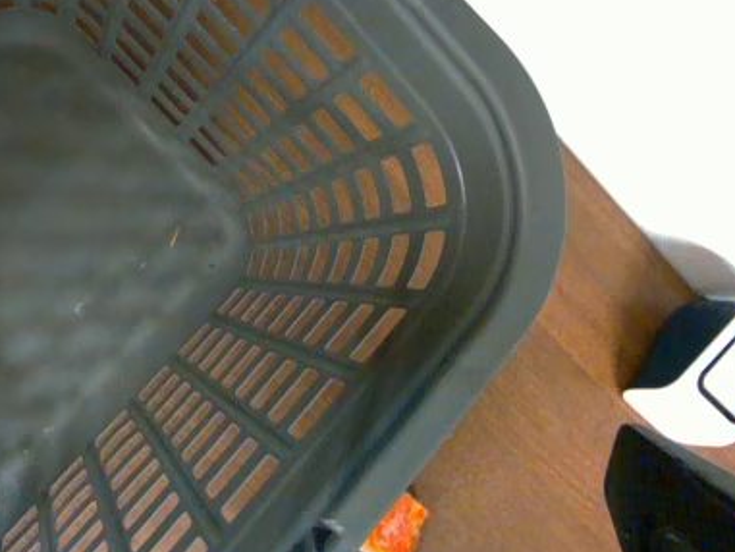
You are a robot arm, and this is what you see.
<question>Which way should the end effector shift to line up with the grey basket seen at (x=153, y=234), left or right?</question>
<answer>Left</answer>
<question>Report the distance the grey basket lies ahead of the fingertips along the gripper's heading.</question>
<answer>310 mm</answer>
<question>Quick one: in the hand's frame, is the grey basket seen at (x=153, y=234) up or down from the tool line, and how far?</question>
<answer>Down 108 mm</answer>
